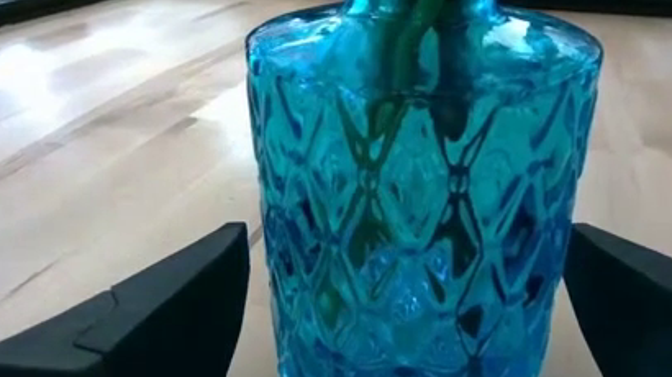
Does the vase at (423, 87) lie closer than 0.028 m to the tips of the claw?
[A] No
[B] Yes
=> [A]
